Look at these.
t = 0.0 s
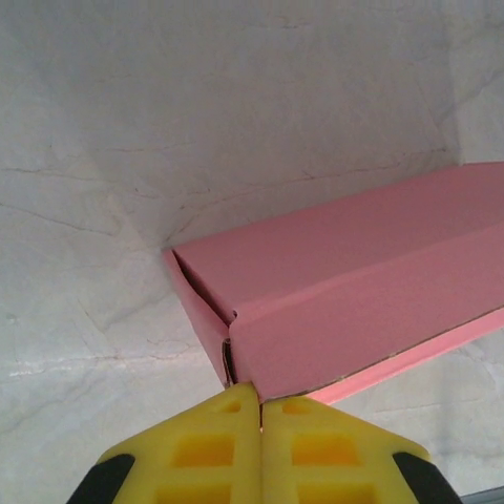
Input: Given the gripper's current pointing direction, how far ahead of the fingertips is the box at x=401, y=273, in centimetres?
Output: Looks like 5.2 cm.
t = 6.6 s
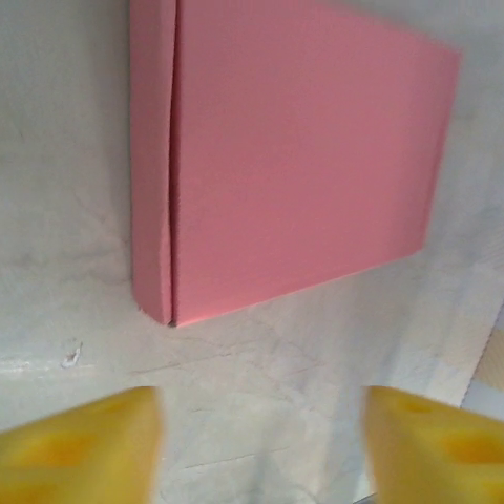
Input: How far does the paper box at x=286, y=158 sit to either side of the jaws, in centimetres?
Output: 1.1 cm to the right to line up with the paper box at x=286, y=158.
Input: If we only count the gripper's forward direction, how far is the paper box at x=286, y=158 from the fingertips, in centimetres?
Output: 10.8 cm or so.
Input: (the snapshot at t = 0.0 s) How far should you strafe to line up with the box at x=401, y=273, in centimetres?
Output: Should be 4.7 cm to the right.
